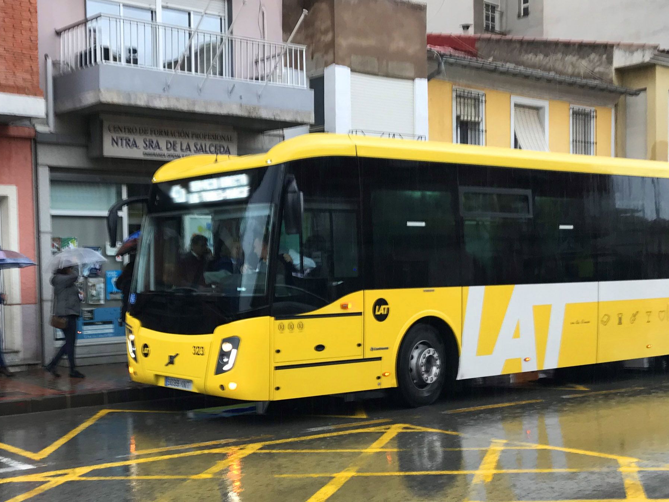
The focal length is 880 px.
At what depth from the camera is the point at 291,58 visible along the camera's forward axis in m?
17.8

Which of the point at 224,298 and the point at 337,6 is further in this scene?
the point at 337,6

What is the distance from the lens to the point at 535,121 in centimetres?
2291

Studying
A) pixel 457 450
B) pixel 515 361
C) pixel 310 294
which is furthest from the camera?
pixel 515 361

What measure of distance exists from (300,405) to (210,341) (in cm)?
217

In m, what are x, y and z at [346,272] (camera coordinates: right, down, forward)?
(0.13, 0.24, 9.62)

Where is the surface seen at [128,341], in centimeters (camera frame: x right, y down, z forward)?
(-247, 108, 1047)

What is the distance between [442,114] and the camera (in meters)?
20.4

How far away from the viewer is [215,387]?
9.10 metres

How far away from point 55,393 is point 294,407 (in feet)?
10.4

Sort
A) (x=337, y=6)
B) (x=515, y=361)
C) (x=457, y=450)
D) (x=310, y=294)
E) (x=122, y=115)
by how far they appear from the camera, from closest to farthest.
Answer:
(x=457, y=450) < (x=310, y=294) < (x=515, y=361) < (x=122, y=115) < (x=337, y=6)

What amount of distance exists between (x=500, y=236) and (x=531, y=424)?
9.20 ft

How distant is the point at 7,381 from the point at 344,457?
22.4 ft

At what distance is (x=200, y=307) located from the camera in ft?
30.8

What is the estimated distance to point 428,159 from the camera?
414 inches

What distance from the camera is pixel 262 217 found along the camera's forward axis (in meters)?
9.25

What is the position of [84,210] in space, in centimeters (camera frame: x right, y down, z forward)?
(-433, -70, 1514)

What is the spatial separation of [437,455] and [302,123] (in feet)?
32.2

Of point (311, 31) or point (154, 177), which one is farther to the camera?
point (311, 31)

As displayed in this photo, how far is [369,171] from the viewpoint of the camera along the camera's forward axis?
32.7 ft

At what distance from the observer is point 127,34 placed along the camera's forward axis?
14773 millimetres

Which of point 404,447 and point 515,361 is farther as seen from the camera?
point 515,361

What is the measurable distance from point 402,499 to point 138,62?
1043 centimetres
